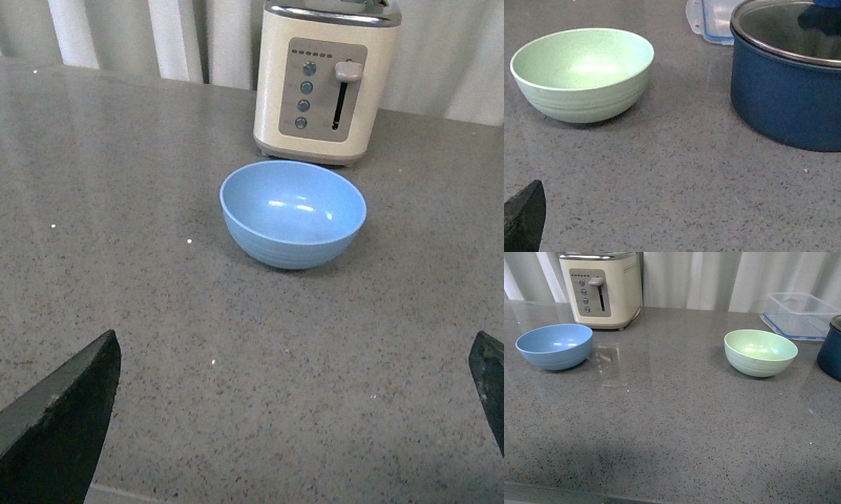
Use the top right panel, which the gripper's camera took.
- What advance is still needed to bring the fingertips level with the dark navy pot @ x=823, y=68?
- 20.5 centimeters
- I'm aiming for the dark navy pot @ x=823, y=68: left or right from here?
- right
